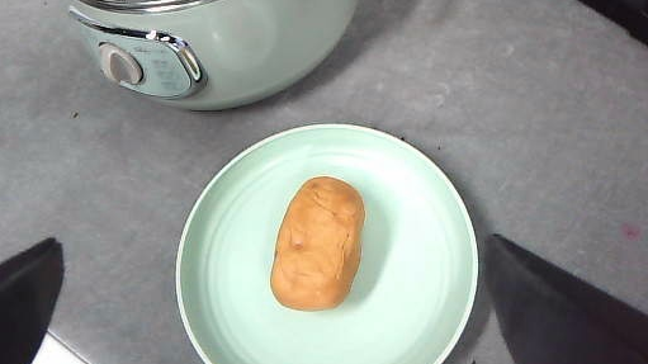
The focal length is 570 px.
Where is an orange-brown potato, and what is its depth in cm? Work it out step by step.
Location: (317, 255)
Endpoints: (307, 309), (330, 178)
Size in pixels = √((330 − 307)² + (309 − 178)²) = 133 px
Physical size ≈ 8.4 cm
Depth = focal length × physical size / size in pixels = 570 × 8.4 / 133 = 36.0 cm
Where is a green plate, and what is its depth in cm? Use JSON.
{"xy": [345, 360], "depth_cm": 35.6}
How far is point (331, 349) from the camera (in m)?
0.362
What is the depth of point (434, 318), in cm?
35.4
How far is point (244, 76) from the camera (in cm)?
43.3
